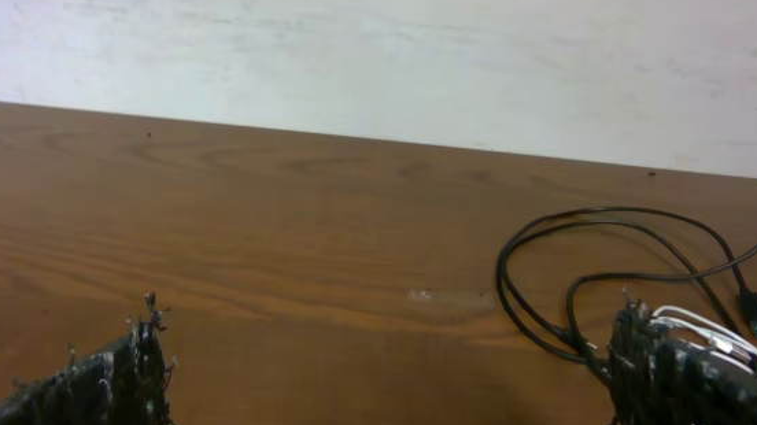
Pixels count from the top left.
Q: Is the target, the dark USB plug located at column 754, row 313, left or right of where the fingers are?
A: Right
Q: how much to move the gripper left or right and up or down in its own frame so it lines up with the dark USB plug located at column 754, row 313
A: 30.1 centimeters to the right, 15.5 centimeters down
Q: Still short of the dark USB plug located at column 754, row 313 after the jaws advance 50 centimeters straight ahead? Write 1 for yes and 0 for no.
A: 0
